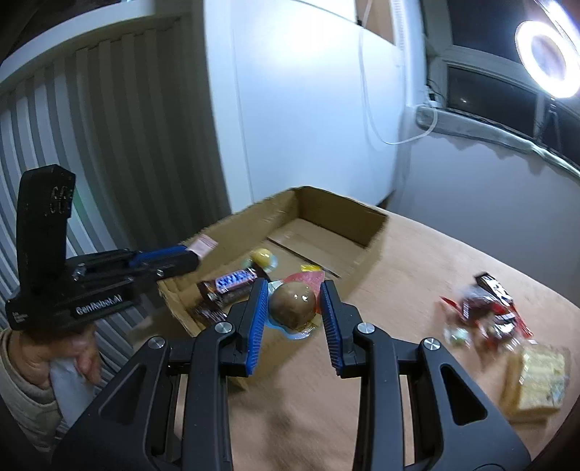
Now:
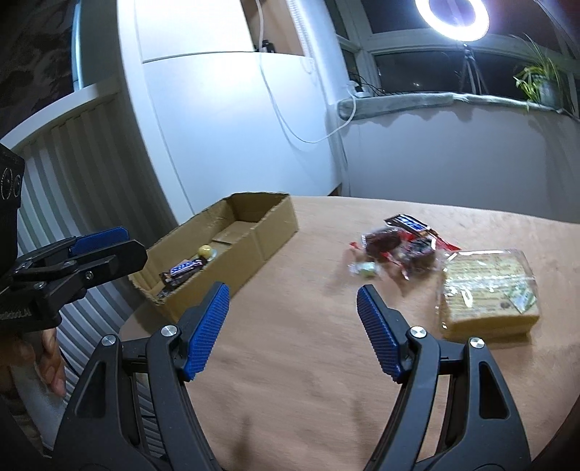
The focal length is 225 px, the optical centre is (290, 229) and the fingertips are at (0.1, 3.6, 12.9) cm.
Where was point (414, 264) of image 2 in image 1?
[500, 342]
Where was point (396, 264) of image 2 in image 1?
[483, 336]
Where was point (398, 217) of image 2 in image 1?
[485, 277]
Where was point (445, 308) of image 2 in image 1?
[517, 396]
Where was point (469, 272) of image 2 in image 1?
[539, 365]
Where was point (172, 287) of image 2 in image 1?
[216, 307]
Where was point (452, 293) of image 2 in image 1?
[524, 382]
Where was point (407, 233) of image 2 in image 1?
[499, 305]
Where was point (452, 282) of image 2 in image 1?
[528, 373]
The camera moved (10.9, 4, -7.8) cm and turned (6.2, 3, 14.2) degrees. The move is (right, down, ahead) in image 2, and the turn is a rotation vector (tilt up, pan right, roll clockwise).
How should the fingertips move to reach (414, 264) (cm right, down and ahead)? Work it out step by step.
Same point in image 1: (500, 342)
Lens distortion: too large to triangulate
Depth ~ 21.4 cm
Right of the camera ~ 13.3 cm
Down from the camera ~ 3.7 cm
Offset = (right, down, depth) - fingertips = (13.3, 3.7, 21.4) - (0.1, 3.6, 12.9) = (13.2, 0.1, 8.5) cm
Would closing now pinch that exact spot? no
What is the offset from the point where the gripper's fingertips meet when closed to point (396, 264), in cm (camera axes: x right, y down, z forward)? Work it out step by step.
Same point in image 1: (483, 336)
Lens distortion: too large to triangulate
Depth ~ 23.2 cm
Right of the camera ~ 12.0 cm
Down from the camera ~ 3.9 cm
Offset = (right, down, depth) - fingertips = (12.0, 3.9, 23.2) - (0.1, 3.6, 12.9) = (11.9, 0.3, 10.3) cm
Would closing now pinch that exact spot? no
